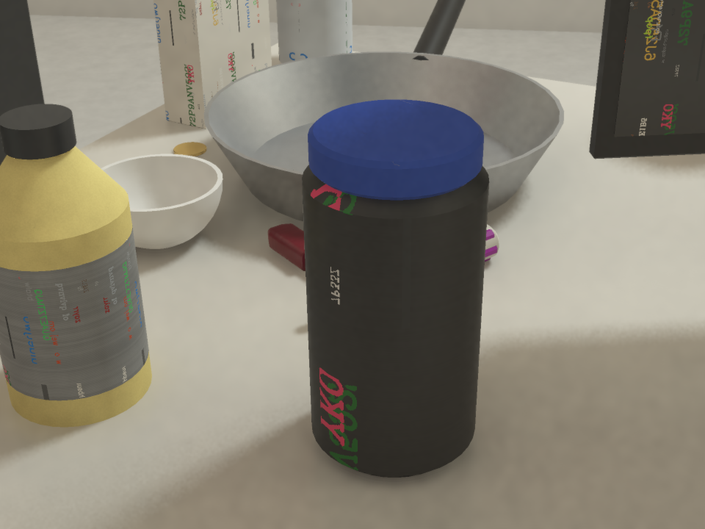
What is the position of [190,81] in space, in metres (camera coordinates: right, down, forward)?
(-0.121, -0.137, 0.765)

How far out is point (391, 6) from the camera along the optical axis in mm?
4126

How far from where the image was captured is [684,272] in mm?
581

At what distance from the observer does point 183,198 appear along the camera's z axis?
645 mm

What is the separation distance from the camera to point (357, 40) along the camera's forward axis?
3.998 m

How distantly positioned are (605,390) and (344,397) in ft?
0.466

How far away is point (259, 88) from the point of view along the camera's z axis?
2.470ft

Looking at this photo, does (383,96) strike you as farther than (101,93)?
No

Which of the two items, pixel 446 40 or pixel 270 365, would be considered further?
pixel 446 40

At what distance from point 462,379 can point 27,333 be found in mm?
187

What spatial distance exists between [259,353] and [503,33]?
372.7 centimetres

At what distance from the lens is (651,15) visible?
0.476m

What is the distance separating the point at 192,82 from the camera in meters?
0.765

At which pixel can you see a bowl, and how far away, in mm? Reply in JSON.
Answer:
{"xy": [166, 190], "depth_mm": 648}

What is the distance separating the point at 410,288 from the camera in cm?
38.1

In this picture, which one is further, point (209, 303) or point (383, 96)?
point (383, 96)

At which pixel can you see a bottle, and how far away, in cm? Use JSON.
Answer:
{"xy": [66, 278], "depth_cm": 42.9}

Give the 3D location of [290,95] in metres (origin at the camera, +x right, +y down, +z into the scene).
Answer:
(-0.047, -0.127, 0.770)

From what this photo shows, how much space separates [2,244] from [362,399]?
161 mm
